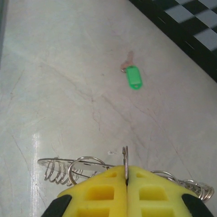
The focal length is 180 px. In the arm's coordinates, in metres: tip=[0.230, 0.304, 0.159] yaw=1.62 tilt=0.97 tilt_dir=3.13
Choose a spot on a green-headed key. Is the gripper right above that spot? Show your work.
Green-headed key: pixel (134, 77)
Where the gripper would land: (117, 194)
Offset right in the picture ≈ 0.027 m
Offset up in the picture ≈ 0.179 m
Picture right, in the arm's axes = (cos(yaw), sin(yaw)) = (cos(1.62), sin(1.62)) = (-0.049, 0.999)
Picture up, in the arm's axes = (-sin(yaw), cos(yaw)) = (-0.999, -0.049)
Move = offset right × picture right + offset up × picture up = 0.027 × (-0.049, 0.999) + 0.179 × (-0.999, -0.049) = (-0.180, 0.018) m
New position = tip + move = (0.230, 0.304) + (-0.180, 0.018) = (0.050, 0.322) m
Distance to move = √((-0.180)² + 0.018²) = 0.181 m
Lined up (within 0.02 m)? 0.181 ≥ 0.02, so no
